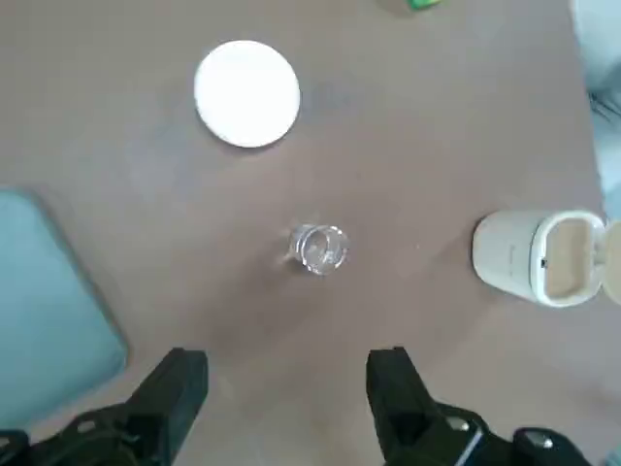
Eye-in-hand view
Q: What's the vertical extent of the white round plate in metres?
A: The white round plate rises 0.042 m from the work surface.
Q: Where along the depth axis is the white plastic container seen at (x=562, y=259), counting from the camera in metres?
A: The camera sees the white plastic container seen at (x=562, y=259) at a depth of 0.537 m.
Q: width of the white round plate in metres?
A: Edge to edge, the white round plate spans 0.122 m.
